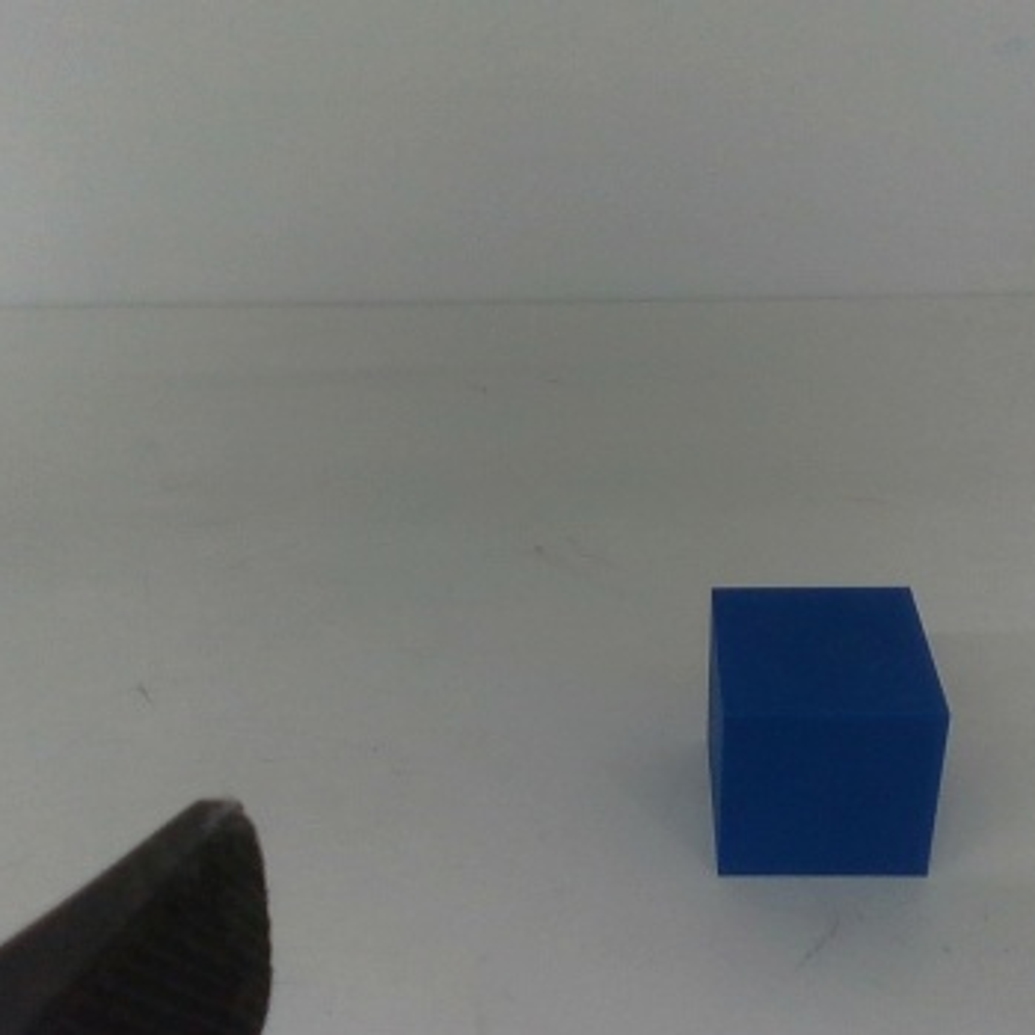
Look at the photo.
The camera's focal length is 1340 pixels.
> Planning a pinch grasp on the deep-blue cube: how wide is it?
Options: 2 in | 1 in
2 in
